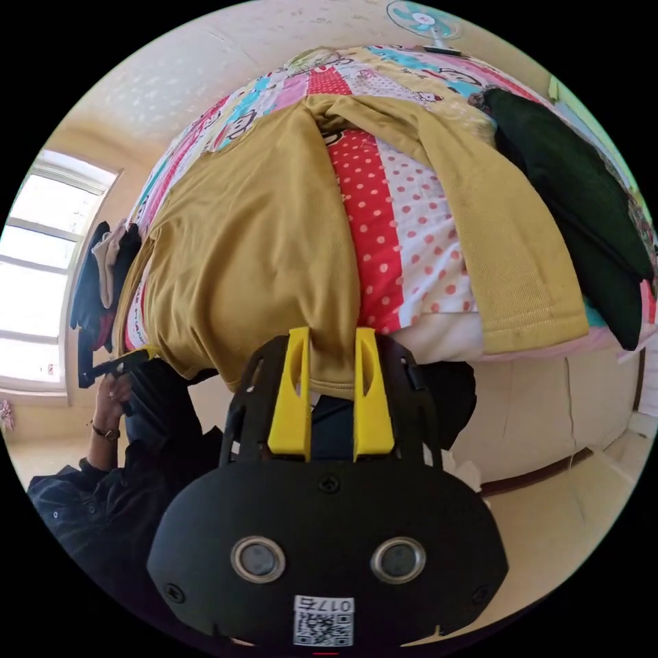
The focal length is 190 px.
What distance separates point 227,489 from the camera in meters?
0.04

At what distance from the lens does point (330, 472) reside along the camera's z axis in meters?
0.05

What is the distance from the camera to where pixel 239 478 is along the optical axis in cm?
4.4

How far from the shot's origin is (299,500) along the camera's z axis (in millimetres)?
40

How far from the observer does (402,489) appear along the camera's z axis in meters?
0.04

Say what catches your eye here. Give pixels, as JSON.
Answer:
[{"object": "brown long sleeve", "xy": [260, 240]}, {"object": "patterned bedspread", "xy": [411, 233]}]

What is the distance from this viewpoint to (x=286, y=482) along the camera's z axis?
44 millimetres

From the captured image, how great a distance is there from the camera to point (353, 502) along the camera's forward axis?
0.131 ft

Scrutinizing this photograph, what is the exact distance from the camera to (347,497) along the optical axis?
0.04 meters

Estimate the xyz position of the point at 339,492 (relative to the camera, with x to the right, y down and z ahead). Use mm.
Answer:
(3, 42, 42)
